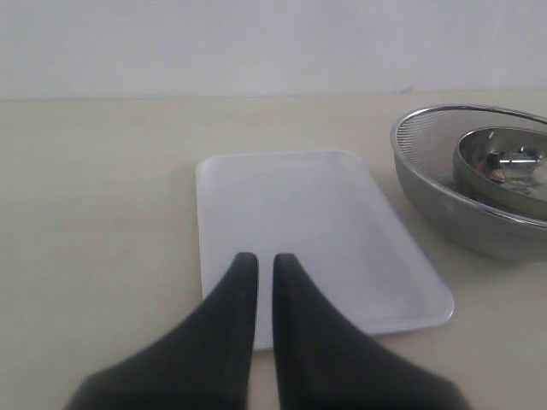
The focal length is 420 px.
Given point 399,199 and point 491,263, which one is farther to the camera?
point 399,199

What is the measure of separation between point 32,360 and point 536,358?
348mm

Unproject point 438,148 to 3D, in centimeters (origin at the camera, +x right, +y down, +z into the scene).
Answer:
(18.6, -4.2, 47.3)

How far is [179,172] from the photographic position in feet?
1.591

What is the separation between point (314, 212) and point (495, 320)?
0.181 metres

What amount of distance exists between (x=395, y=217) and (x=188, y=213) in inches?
8.18

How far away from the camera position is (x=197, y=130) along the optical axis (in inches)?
22.67

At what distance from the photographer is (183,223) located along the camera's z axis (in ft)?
1.338

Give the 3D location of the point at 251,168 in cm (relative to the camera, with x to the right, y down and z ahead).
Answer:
(-2.4, -2.0, 49.5)

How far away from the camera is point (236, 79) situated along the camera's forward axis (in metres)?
0.664

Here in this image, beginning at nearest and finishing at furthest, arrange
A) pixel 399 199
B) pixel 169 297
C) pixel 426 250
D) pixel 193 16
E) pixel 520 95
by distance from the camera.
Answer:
1. pixel 169 297
2. pixel 426 250
3. pixel 399 199
4. pixel 193 16
5. pixel 520 95

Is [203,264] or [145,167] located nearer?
[203,264]

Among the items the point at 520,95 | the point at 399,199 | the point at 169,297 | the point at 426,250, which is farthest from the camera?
the point at 520,95

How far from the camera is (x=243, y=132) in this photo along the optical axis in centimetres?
57.4

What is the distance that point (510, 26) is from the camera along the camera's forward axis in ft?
2.232

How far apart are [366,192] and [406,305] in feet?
0.506

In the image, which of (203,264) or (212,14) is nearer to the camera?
(203,264)

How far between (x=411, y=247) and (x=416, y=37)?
1.354 feet

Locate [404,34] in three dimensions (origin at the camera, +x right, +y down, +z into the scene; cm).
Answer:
(20.7, -23.6, 66.1)

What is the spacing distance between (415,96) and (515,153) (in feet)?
0.959

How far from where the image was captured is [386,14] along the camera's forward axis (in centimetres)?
63.5

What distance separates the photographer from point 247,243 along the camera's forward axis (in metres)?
0.388

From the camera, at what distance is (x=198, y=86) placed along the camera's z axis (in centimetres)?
66.2
